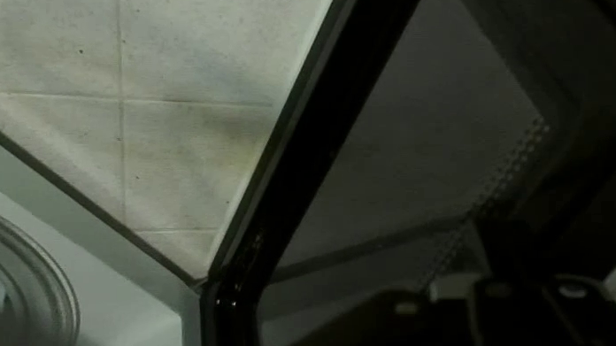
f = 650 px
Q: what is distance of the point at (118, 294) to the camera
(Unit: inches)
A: 16.7 in
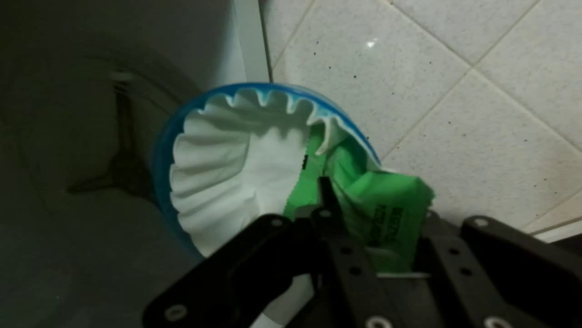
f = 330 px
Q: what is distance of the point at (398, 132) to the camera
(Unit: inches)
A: 9.7 in
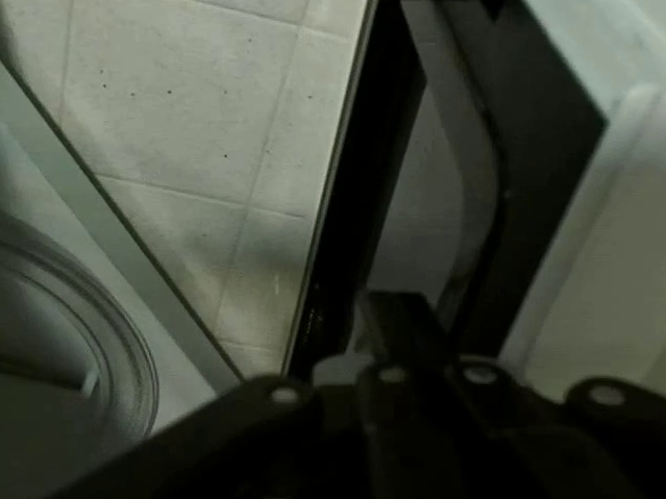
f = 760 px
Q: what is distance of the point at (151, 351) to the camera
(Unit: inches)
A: 16.9 in
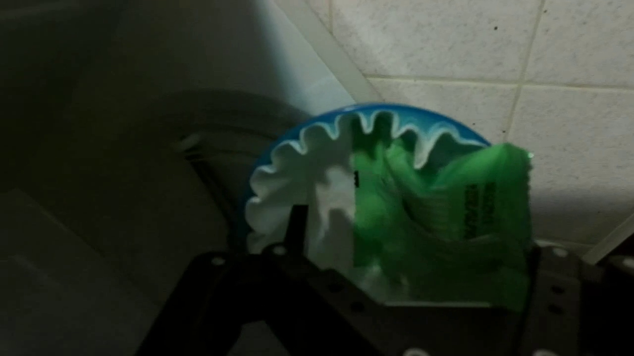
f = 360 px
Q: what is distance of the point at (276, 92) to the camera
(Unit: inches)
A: 7.4 in
